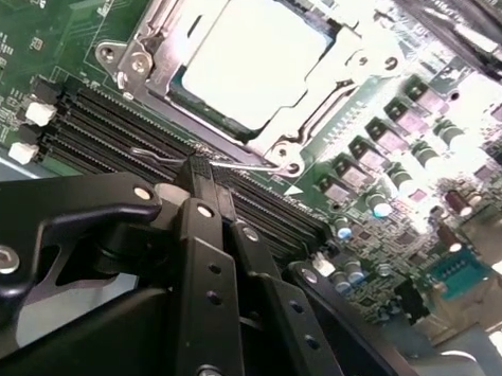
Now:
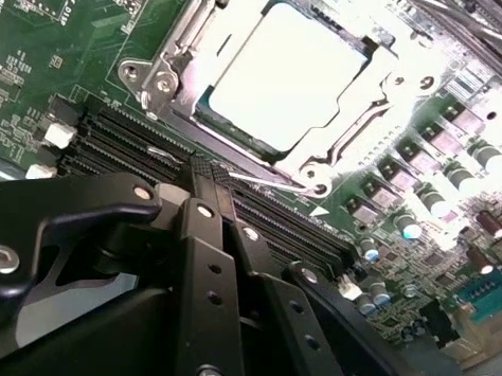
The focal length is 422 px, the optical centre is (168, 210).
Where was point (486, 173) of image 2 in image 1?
[452, 152]
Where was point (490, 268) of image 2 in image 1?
[459, 246]
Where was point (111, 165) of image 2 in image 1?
[91, 145]
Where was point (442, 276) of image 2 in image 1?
[414, 256]
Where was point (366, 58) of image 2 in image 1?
[331, 39]
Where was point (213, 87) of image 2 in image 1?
[185, 67]
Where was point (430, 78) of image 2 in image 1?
[394, 59]
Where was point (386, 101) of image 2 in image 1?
[351, 81]
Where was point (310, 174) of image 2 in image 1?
[282, 153]
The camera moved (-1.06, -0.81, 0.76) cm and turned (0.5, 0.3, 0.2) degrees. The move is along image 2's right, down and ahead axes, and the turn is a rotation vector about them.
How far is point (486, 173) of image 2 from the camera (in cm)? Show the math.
Same point in image 1: (452, 152)
Lens distortion: too large to triangulate
Depth ~ 17.3 cm
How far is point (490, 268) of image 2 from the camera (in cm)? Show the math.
Same point in image 1: (459, 246)
Lens distortion: too large to triangulate
Depth ~ 19.0 cm
